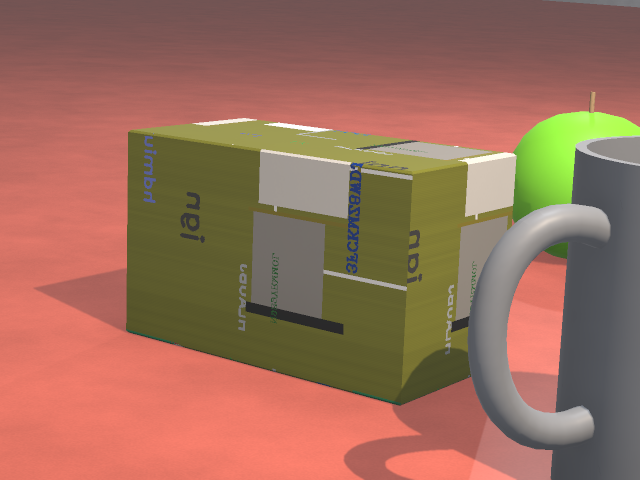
Compared with the mug at (588, 321), point (526, 121) is farther from the lens by 92.3 cm.
The camera's distance to the box at (313, 250) comes out to 46.6 cm.
Measured from the camera, point (365, 55) is 207.6 cm away.
Point (80, 163) sits 93.6 cm from the camera.
